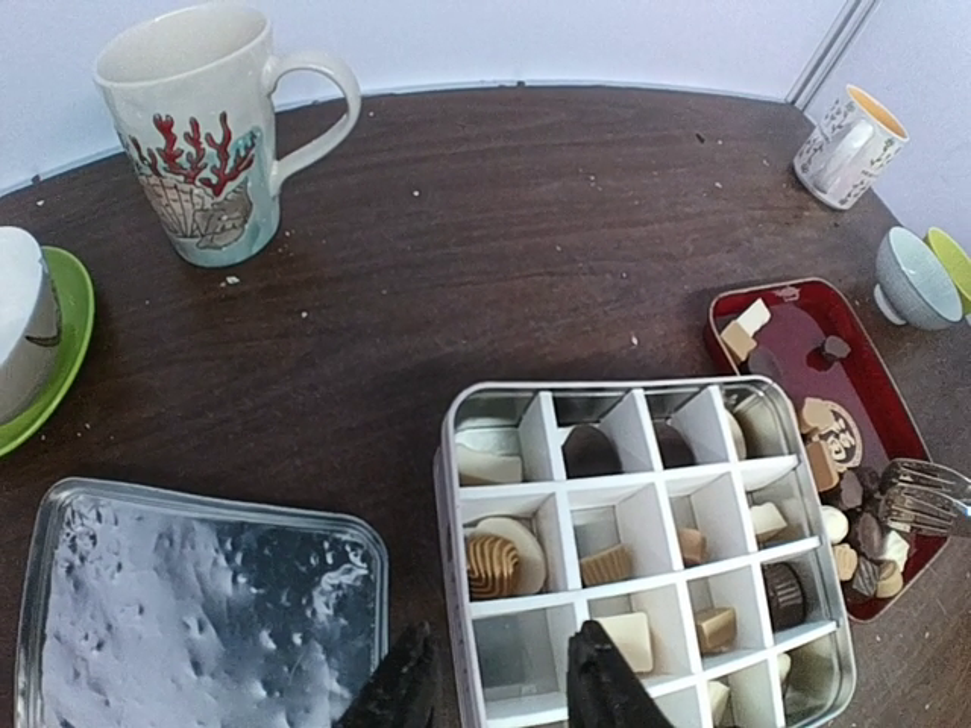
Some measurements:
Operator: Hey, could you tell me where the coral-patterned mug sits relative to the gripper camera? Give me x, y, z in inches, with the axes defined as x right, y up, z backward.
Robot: (-5.2, 5.0, -6.4)
